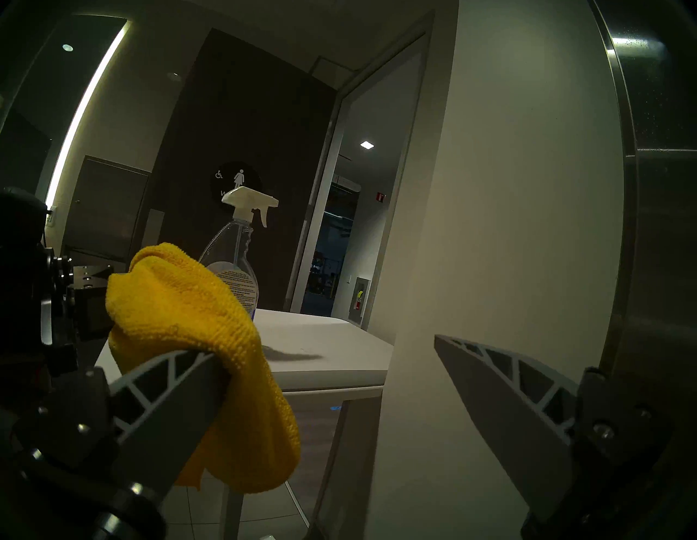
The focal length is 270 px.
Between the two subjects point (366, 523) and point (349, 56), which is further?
point (349, 56)

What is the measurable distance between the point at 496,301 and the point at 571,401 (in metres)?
0.282

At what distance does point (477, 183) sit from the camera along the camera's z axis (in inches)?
14.28

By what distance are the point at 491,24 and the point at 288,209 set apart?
143.2 cm

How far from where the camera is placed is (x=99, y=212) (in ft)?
4.203

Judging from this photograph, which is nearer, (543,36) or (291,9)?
(543,36)

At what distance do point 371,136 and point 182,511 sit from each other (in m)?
3.348

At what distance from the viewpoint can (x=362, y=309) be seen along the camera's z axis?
365.7 centimetres

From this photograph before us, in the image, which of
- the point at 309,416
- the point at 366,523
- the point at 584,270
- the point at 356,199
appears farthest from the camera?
the point at 356,199

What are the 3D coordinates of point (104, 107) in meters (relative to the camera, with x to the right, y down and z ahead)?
(-1.386, -0.932, 1.198)

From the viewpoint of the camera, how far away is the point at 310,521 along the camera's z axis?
1.067 m

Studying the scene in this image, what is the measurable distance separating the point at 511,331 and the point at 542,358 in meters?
0.044

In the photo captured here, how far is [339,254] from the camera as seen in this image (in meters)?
4.400

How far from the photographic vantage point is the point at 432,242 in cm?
41.9

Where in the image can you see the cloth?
(196,320)

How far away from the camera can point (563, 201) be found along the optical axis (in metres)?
0.255

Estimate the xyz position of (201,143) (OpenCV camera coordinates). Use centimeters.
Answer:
(-77.9, -68.1, 134.9)

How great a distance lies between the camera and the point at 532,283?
10.75 inches
